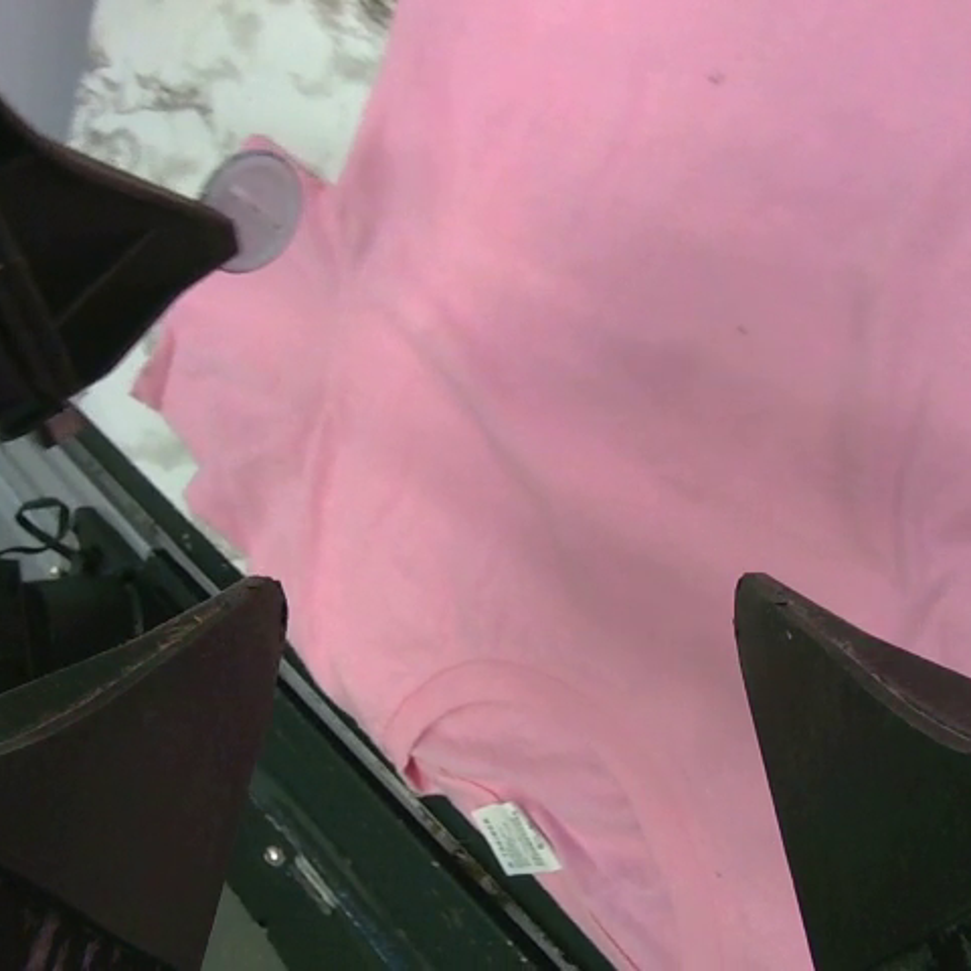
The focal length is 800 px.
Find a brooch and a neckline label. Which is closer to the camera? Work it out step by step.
Brooch: at (255, 207), depth: about 26.6 cm
Neckline label: at (518, 836), depth: about 31.6 cm
Comparison: 26.6 < 31.6
Answer: brooch
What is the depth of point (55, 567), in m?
0.556
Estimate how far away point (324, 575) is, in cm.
39.5
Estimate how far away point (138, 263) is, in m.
0.231
